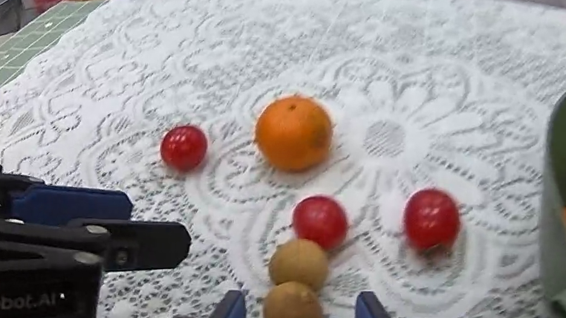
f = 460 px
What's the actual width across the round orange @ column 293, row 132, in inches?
About 1.8 in

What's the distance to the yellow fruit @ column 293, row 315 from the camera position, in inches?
About 7.5 in

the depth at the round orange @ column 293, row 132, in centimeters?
About 26.3 cm

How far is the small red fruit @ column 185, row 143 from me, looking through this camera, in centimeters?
About 28.5 cm

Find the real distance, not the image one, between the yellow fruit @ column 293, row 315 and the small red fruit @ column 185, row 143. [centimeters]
About 14.5 cm

